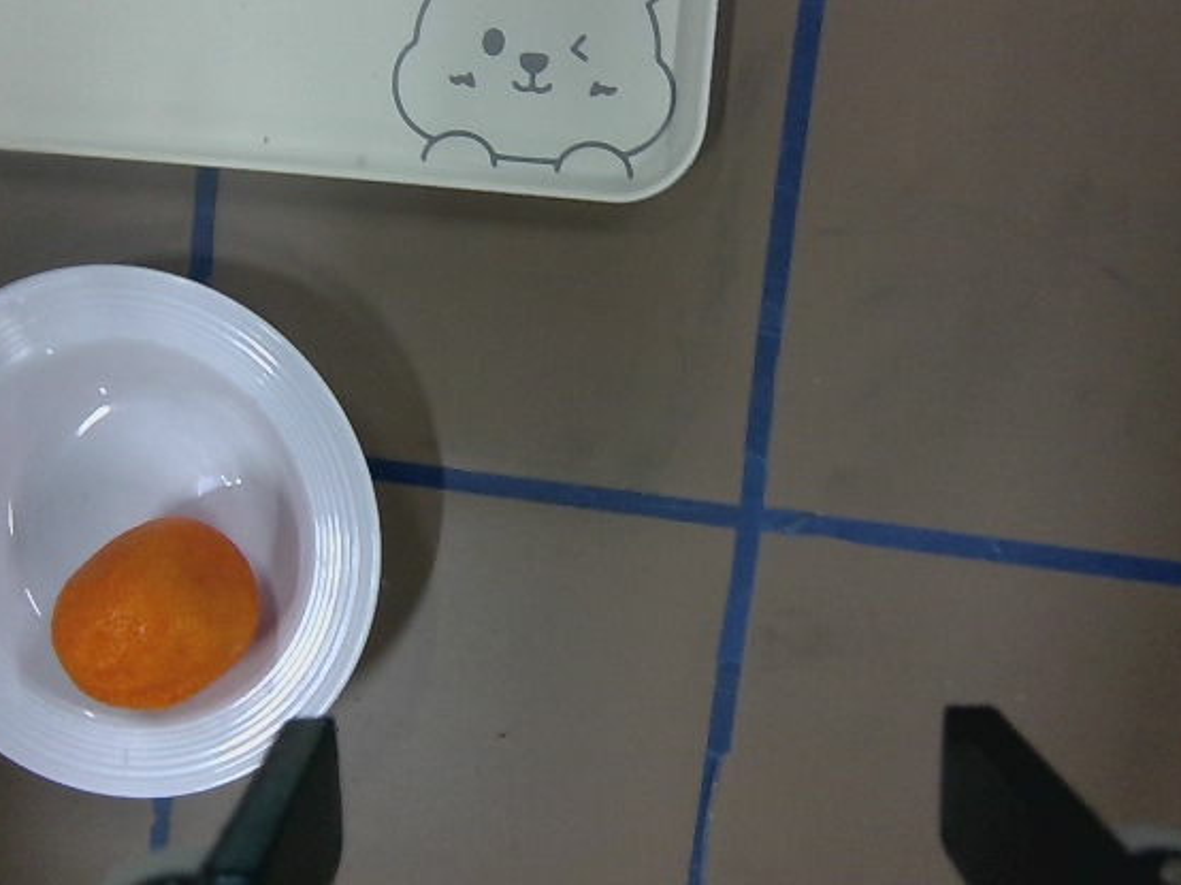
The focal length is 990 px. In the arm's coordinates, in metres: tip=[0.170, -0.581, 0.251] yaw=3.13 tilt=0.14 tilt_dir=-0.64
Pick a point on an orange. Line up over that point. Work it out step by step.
Orange: pixel (156, 617)
Where the gripper would land: (663, 492)
Offset right in the picture ≈ -0.194 m
Offset up in the picture ≈ -0.038 m
Picture right, in the arm's axes = (cos(yaw), sin(yaw)) = (cos(3.13), sin(3.13)) = (-1.000, 0.012)
Picture up, in the arm's axes = (-sin(yaw), cos(yaw)) = (-0.012, -1.000)
Move = offset right · picture right + offset up · picture up = -0.194 · (-1.000, 0.012) + (-0.038) · (-0.012, -1.000) = (0.194, 0.036) m
Goal = tip + move = (0.170, -0.581) + (0.194, 0.036) = (0.364, -0.545) m
Length of the move = √(0.194² + 0.036²) = 0.197 m
Already lined up (within 0.02 m)? 0.197 ≥ 0.02, so no
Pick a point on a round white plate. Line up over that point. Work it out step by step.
Round white plate: pixel (99, 399)
Where the gripper would land: (663, 492)
Offset right in the picture ≈ -0.240 m
Offset up in the picture ≈ 0.044 m
Picture right, in the arm's axes = (cos(yaw), sin(yaw)) = (cos(3.13), sin(3.13)) = (-1.000, 0.012)
Picture up, in the arm's axes = (-sin(yaw), cos(yaw)) = (-0.012, -1.000)
Move = offset right · picture right + offset up · picture up = -0.240 · (-1.000, 0.012) + 0.044 · (-0.012, -1.000) = (0.239, -0.047) m
Goal = tip + move = (0.170, -0.581) + (0.239, -0.047) = (0.409, -0.628) m
Length of the move = √(0.239² + (-0.047)²) = 0.244 m
Already lined up (within 0.02 m)? 0.244 ≥ 0.02, so no
